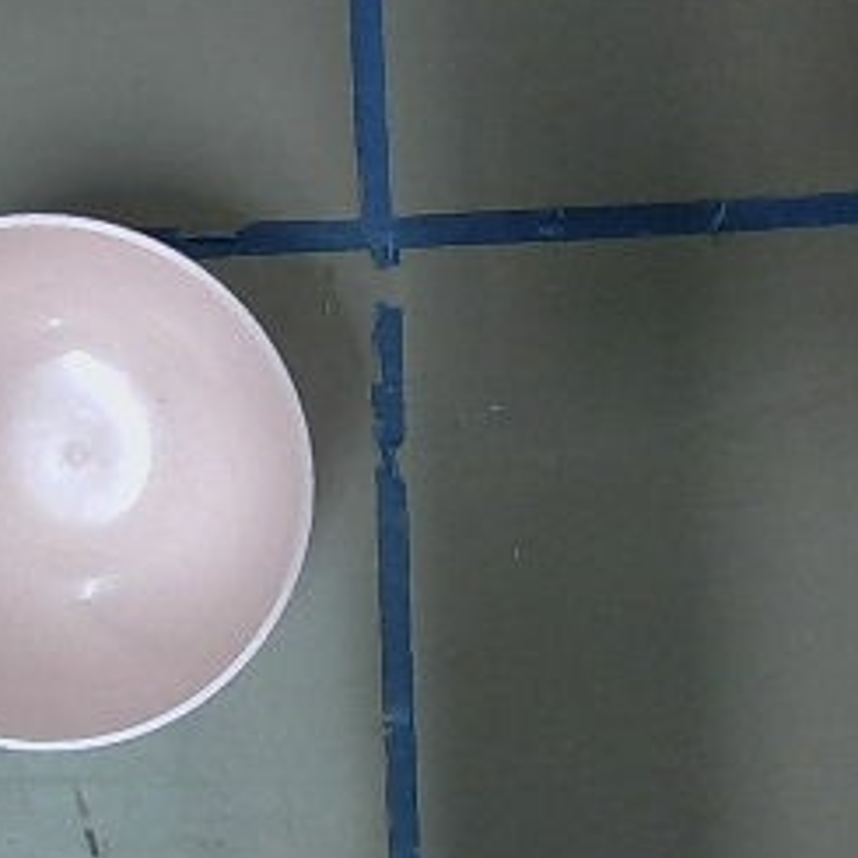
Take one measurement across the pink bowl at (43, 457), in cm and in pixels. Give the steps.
Physical span ≈ 15.0 cm
Opposite edges: (42, 218), (42, 747)
Span in pixels = 747 − 218 = 529 px
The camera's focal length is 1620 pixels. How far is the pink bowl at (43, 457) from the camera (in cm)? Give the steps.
Distance = focal length × physical span ÷ span in pixels = 1620 × 15.0 ÷ 529 = 45.9 cm
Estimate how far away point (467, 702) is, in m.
0.521
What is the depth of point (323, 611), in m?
0.517
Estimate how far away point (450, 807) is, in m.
0.526
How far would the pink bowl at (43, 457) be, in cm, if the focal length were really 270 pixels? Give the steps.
Distance = focal length × physical span ÷ span in pixels = 270 × 15.0 ÷ 529 = 7.7 cm
